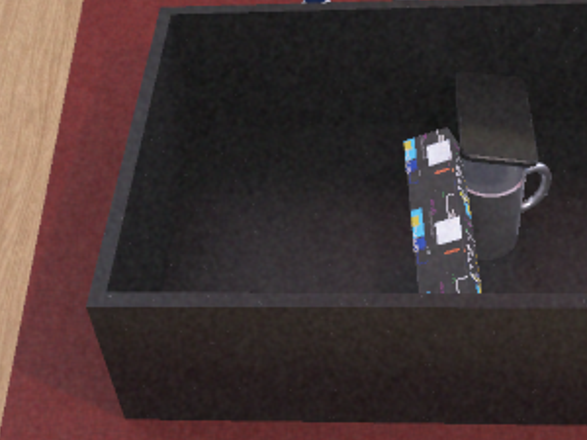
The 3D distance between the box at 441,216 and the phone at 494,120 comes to 153 mm.
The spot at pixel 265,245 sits 1045 mm from the camera.
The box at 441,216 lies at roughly 901 mm from the camera.
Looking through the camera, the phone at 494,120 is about 998 mm away.
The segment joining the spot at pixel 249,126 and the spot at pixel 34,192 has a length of 1168 mm.
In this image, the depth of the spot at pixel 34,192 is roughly 2209 mm.
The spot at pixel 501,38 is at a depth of 1053 mm.
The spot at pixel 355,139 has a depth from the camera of 1141 mm.
